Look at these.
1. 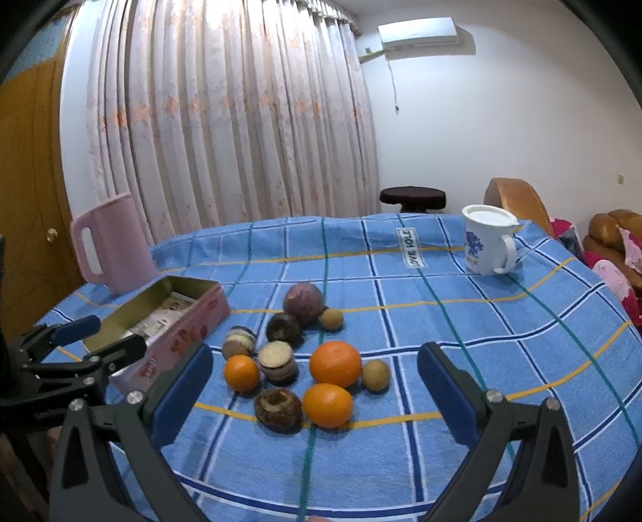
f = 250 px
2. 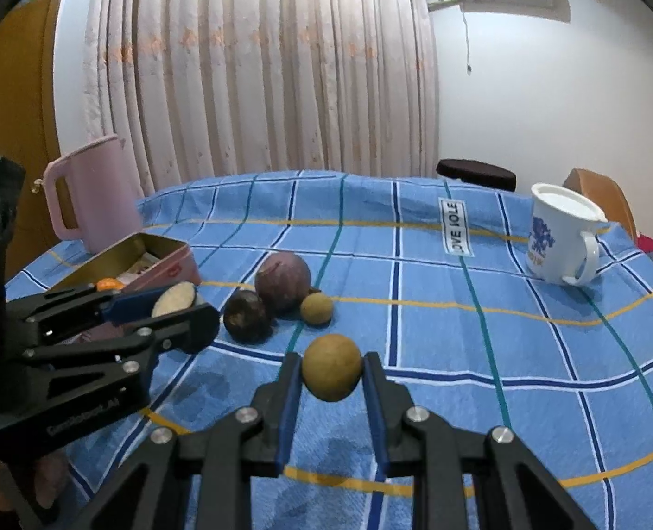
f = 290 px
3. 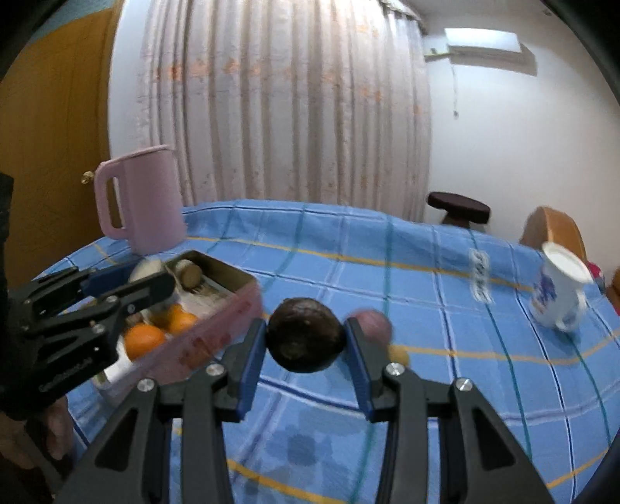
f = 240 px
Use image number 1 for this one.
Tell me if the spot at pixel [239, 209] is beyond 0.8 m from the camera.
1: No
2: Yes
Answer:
2
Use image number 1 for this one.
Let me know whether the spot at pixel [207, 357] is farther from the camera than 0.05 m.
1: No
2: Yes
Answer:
2
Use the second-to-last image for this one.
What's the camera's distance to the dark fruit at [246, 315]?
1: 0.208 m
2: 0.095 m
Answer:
1
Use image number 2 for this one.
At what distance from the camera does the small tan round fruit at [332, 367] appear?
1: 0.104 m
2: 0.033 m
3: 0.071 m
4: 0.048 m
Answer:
1
